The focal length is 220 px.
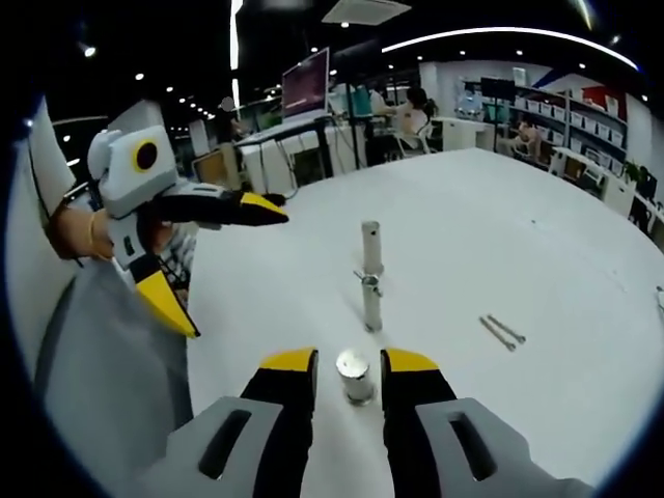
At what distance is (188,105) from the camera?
313.5cm

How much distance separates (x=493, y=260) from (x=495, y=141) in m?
3.778

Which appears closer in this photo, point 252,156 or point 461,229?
point 461,229

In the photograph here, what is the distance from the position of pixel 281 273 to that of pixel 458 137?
11.387 ft

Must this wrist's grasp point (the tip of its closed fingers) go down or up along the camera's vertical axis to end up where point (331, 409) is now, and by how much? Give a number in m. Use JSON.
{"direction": "down", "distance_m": 0.061}

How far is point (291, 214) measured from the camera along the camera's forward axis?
1.424 ft

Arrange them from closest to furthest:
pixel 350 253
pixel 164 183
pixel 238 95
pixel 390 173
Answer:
pixel 164 183 → pixel 350 253 → pixel 390 173 → pixel 238 95

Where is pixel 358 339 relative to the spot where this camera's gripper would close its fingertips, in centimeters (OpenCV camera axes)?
(1.1, 1.8, 6.8)

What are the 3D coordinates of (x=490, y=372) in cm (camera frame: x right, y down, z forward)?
(12.7, 10.3, 13.8)

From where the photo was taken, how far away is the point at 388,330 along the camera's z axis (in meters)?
0.198

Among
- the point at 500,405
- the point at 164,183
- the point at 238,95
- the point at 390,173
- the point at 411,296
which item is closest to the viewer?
the point at 500,405

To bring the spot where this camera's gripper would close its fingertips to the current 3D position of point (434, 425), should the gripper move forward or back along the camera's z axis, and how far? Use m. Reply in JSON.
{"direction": "back", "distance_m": 0.082}

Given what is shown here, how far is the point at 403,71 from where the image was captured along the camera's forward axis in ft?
12.579

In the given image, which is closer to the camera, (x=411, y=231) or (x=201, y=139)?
(x=411, y=231)

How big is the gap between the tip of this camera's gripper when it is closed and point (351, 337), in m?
0.074

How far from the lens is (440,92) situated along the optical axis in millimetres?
3775

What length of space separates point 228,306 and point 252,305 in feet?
0.120

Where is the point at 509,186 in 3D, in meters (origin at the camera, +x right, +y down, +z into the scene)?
(0.447, -0.181, 0.443)

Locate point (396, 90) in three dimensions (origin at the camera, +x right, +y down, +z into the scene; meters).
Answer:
(1.235, -3.730, 3.912)

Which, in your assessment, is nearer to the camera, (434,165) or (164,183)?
(164,183)

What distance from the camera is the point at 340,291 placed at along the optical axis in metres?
0.248

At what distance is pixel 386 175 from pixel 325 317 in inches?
17.78

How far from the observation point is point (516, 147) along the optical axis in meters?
2.559

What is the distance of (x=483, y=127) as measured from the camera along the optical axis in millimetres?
2562

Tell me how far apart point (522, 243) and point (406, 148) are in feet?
6.929

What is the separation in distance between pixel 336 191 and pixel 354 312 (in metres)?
0.348

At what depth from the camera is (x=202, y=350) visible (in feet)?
0.636
